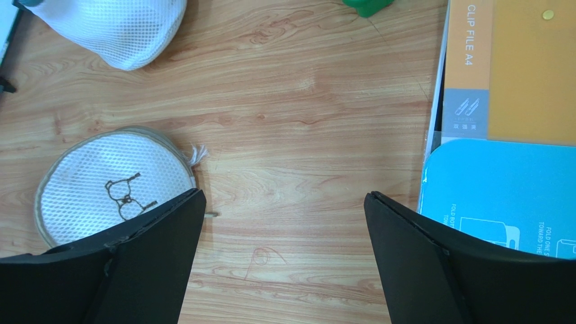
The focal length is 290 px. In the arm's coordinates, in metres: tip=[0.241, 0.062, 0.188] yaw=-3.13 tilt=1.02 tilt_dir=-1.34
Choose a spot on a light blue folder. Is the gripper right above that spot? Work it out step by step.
Light blue folder: at (498, 190)
Spot straight below the gripper: (339, 192)
Error right in the picture ~ 0.136 m
Error up in the picture ~ 0.000 m
Picture right, in the arm's axes = (cos(yaw), sin(yaw)) = (cos(-3.13), sin(-3.13)) = (-1.000, -0.012)
Picture up, in the arm's axes = (-sin(yaw), cos(yaw)) = (0.012, -1.000)
Move = error right * picture right + error up * picture up = 0.136 * (-1.000, -0.012) + 0.000 * (0.012, -1.000) = (-0.136, -0.002) m
New position = tip + move = (0.241, 0.062) + (-0.136, -0.002) = (0.105, 0.060) m
Length of the move = sqrt((-0.136)**2 + (-0.002)**2) = 0.136 m
Lined up (within 0.02 m)? 0.136 >= 0.02, so no
